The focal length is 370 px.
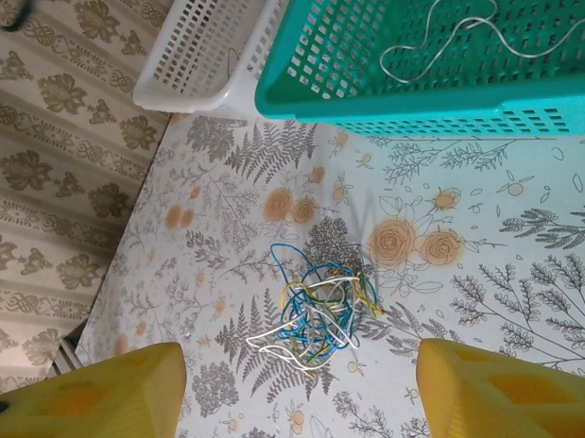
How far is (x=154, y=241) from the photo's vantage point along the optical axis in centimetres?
56.4

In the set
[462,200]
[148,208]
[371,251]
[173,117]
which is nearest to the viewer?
[462,200]

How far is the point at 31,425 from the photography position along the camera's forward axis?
0.059m

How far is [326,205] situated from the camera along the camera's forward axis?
0.362 metres

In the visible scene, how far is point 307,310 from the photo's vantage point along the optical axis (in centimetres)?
30.0

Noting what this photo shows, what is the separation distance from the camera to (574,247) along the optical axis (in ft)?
0.723

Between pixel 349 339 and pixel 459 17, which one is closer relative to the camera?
pixel 349 339

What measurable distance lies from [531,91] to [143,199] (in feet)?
1.966

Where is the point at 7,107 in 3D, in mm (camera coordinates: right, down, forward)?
(-442, -174, 570)

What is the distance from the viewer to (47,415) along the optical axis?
62 mm

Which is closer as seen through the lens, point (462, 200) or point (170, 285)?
point (462, 200)

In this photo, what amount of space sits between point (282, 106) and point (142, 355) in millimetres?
230

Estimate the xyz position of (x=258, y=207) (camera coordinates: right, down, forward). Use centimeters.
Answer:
(-3.9, -1.4, 42.8)

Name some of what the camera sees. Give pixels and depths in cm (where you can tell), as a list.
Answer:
- flowered counter [483,277]: 24.8 cm
- teal basket [388,96]: 21.6 cm
- cables [318,313]

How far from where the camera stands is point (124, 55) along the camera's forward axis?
671 millimetres

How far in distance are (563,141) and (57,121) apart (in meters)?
0.697

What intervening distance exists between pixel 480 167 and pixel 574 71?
8.6 centimetres

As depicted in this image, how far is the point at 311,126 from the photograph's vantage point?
41.3cm
